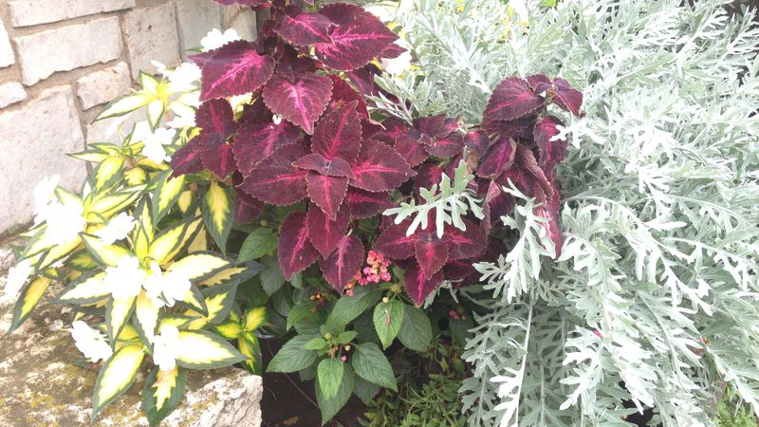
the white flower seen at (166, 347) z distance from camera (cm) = 105.1
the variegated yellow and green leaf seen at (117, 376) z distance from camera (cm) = 104.2
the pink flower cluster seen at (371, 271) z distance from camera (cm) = 114.7
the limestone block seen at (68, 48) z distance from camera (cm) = 149.6
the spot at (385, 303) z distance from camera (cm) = 115.7
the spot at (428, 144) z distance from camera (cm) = 112.1
